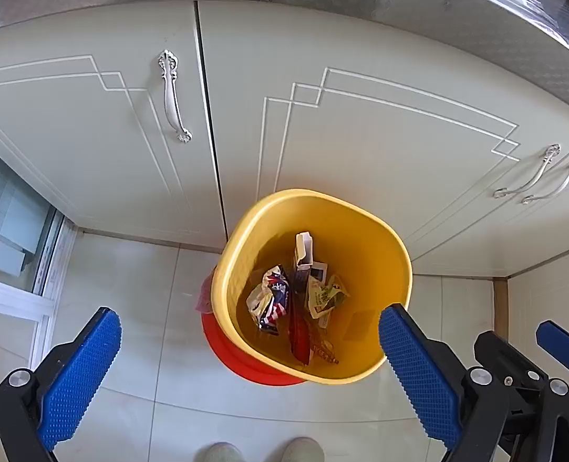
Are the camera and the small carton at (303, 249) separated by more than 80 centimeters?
no
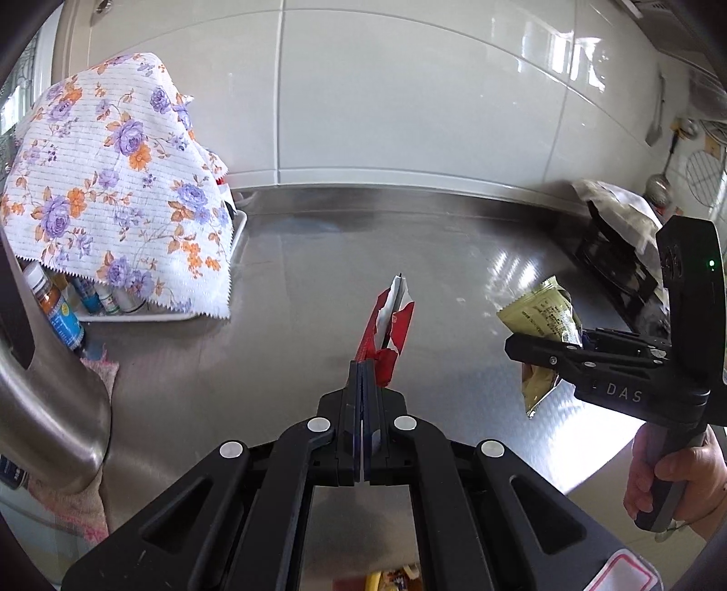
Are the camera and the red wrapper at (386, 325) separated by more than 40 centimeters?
no
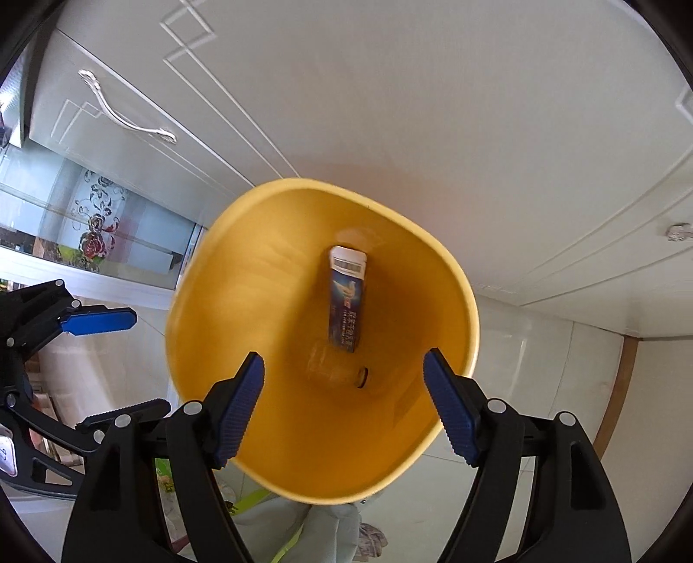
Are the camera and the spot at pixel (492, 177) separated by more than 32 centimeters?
no
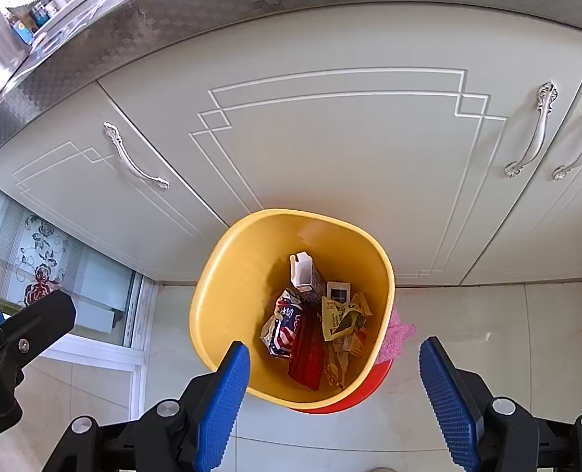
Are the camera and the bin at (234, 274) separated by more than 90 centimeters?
no
